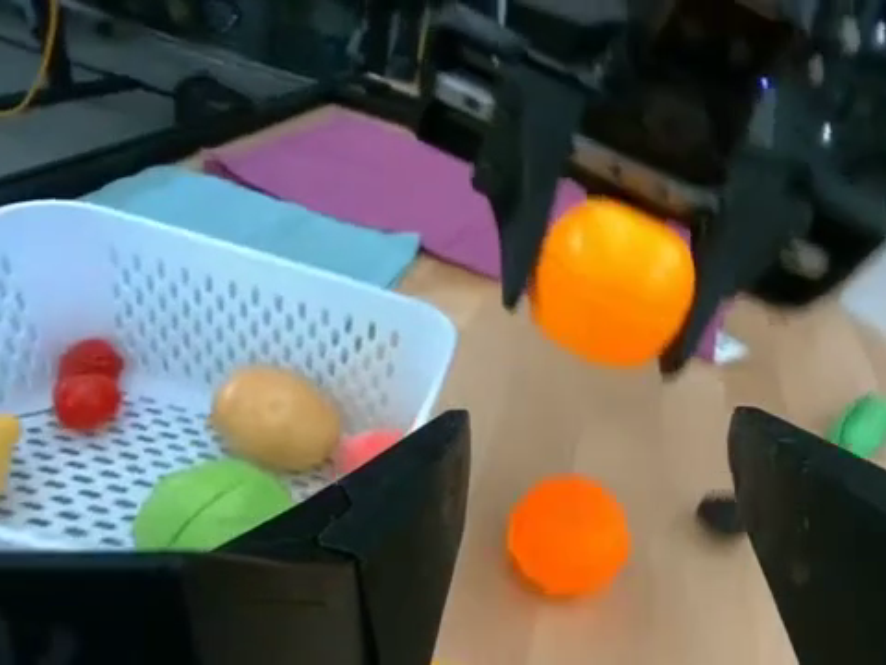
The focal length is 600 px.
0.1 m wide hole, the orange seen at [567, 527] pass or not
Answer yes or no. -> yes
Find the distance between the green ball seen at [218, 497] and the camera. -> 0.211 m
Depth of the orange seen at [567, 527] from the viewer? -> 0.253 m
